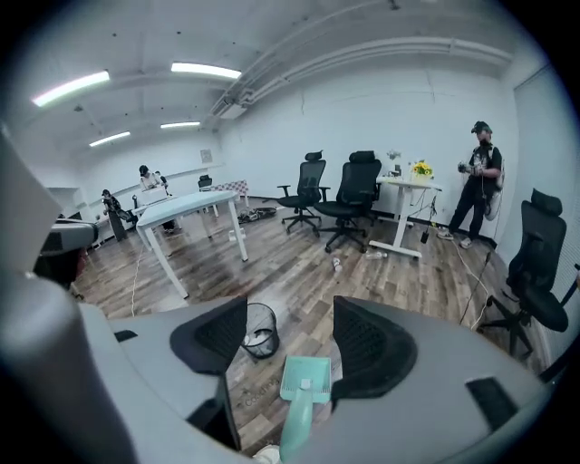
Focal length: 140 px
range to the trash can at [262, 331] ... 2.5 ft
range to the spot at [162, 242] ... 6.9 ft
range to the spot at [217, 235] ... 7.1 ft
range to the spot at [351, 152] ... 7.1 ft
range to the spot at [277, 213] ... 9.4 ft
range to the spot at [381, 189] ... 6.8 ft
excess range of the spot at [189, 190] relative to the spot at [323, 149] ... 6.9 ft
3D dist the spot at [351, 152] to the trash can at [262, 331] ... 9.2 ft
